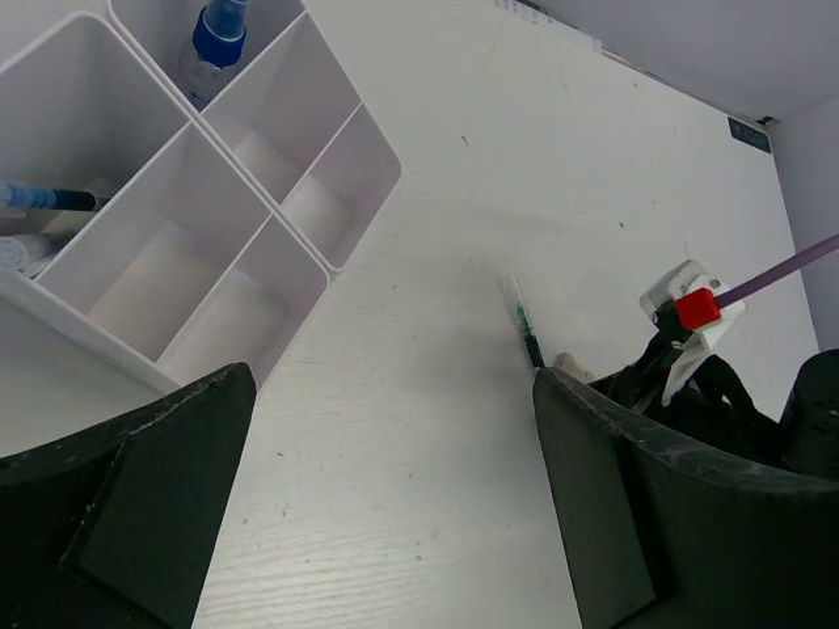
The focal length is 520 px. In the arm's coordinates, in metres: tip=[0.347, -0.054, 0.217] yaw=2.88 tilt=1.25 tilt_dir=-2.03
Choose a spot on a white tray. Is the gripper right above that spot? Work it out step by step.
White tray: at (194, 121)
Where the gripper would land: (238, 432)
Offset right in the image ≈ -0.057 m
Offset up in the image ≈ 0.120 m
Image right, in the arm's axes = (cos(yaw), sin(yaw)) = (cos(2.88), sin(2.88)) = (-0.966, 0.259)
Image up, in the arm's axes = (-sin(yaw), cos(yaw)) = (-0.259, -0.966)
Move = offset right * image right + offset up * image up = -0.057 * (-0.966, 0.259) + 0.120 * (-0.259, -0.966) = (0.024, -0.131) m
New position = tip + move = (0.347, -0.054) + (0.024, -0.131) = (0.371, -0.185) m
Distance to move = sqrt(0.024^2 + (-0.131)^2) = 0.133 m
Lined up (within 0.02 m)? 0.133 >= 0.02, so no
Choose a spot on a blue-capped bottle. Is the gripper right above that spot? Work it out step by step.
Blue-capped bottle: at (211, 32)
Where the gripper would land: (238, 432)
Offset right in the image ≈ -0.057 m
Offset up in the image ≈ 0.173 m
Image right, in the arm's axes = (cos(yaw), sin(yaw)) = (cos(2.88), sin(2.88)) = (-0.966, 0.259)
Image up, in the arm's axes = (-sin(yaw), cos(yaw)) = (-0.259, -0.966)
Move = offset right * image right + offset up * image up = -0.057 * (-0.966, 0.259) + 0.173 * (-0.259, -0.966) = (0.010, -0.182) m
New position = tip + move = (0.347, -0.054) + (0.010, -0.182) = (0.357, -0.236) m
Distance to move = sqrt(0.010^2 + (-0.182)^2) = 0.182 m
Lined up (within 0.02 m)? 0.182 >= 0.02, so no
